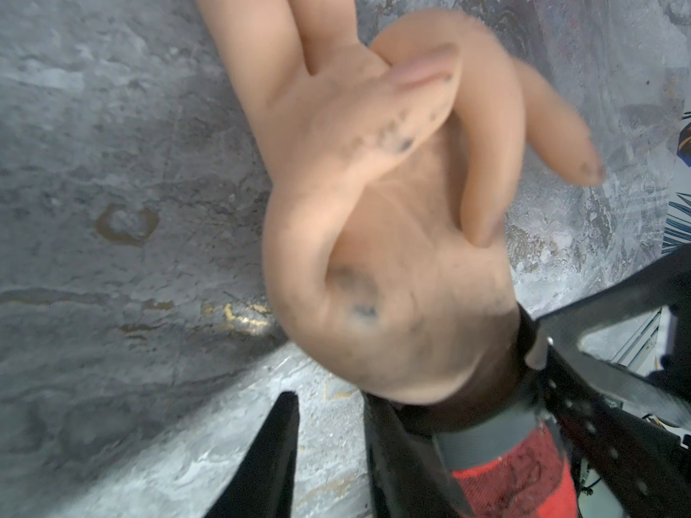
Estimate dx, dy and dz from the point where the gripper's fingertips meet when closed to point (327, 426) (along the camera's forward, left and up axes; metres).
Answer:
(0.036, 0.004, -0.024)

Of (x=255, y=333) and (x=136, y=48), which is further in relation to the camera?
(x=255, y=333)

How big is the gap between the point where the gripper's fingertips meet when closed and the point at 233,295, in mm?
48

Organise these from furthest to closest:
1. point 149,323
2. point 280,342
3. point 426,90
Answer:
point 280,342 > point 149,323 > point 426,90

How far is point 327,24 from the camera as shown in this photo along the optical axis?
0.073 metres

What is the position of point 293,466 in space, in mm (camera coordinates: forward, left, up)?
(93, 17, -61)

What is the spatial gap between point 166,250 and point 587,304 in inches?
5.26

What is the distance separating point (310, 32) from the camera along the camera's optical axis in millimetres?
74

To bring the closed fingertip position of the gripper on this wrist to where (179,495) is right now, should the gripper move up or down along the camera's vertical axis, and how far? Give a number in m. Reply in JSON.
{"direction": "down", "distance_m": 0.030}

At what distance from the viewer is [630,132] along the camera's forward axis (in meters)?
0.301

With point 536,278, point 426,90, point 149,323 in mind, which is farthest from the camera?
point 536,278

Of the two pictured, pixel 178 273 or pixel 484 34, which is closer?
pixel 484 34

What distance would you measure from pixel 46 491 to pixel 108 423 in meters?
0.020

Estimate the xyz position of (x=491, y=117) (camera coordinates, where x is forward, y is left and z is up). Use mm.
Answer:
(66, -33, 30)

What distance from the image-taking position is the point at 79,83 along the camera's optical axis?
0.067 meters

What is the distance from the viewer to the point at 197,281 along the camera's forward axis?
0.298 ft

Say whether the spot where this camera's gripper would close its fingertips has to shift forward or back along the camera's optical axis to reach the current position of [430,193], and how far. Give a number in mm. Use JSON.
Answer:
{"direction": "back", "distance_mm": 20}

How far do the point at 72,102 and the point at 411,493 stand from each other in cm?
11.3

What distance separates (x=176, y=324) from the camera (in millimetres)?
90

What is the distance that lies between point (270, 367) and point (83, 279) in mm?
65

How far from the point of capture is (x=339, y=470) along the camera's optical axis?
0.143m

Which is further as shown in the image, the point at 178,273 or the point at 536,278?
the point at 536,278

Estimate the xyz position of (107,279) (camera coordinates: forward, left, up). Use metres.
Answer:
(0.077, 0.066, -0.005)

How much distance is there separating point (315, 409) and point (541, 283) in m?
0.204

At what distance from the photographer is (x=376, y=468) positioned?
88mm

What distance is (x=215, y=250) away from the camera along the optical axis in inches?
3.62
